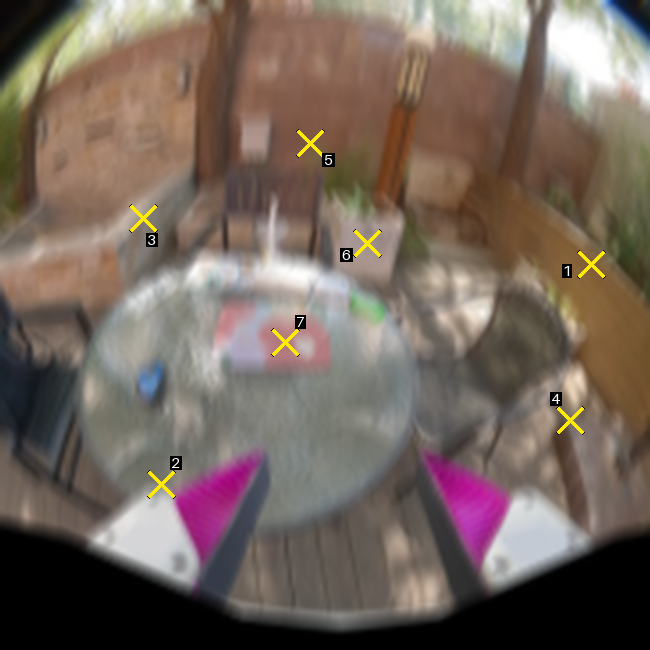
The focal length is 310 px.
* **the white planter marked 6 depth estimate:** 6.7 ft
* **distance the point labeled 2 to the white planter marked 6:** 6.3 ft
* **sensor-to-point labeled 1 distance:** 5.6 ft
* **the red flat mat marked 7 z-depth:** 2.2 ft
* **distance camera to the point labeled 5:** 10.1 ft
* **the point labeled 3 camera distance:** 6.1 ft
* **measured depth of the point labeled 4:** 4.1 ft
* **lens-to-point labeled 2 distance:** 1.3 ft
